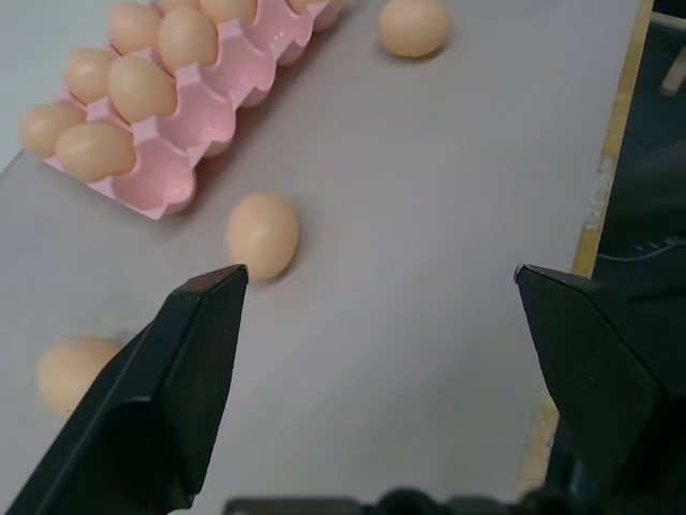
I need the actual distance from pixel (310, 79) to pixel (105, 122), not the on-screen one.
~5.4 inches
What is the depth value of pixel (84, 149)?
~9.7 inches
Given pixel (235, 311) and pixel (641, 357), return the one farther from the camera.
pixel (235, 311)
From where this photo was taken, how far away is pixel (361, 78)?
~11.4 inches
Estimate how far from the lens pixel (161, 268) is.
~9.9 inches
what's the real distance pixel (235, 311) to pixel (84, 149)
~8.5 inches
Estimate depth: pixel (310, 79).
~11.7 inches
